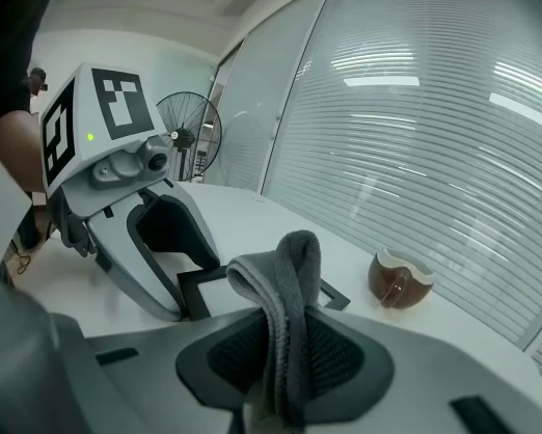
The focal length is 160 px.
The straight-line distance between the cloth @ (298,255) and the standing fan @ (187,131) is 1485 millimetres.
The straight-line distance between the brown cup @ (400,278) and the point at (366,173) is 333 millimetres.
The straight-line distance between the point at (317,215) and the point at (192,178) is 2120 millimetres.
